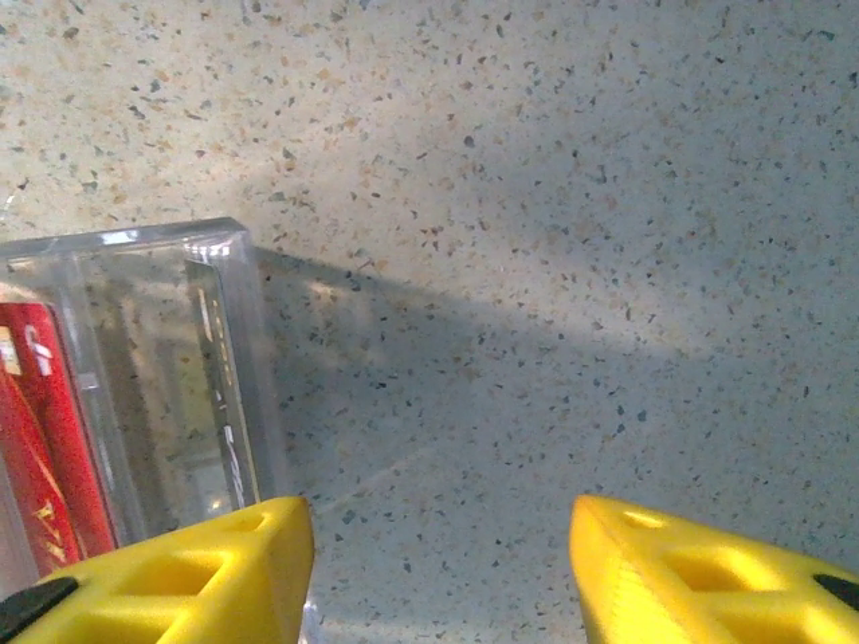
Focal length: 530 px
Fingertips to the red card near <40, 430>: how far?
8.8 cm.
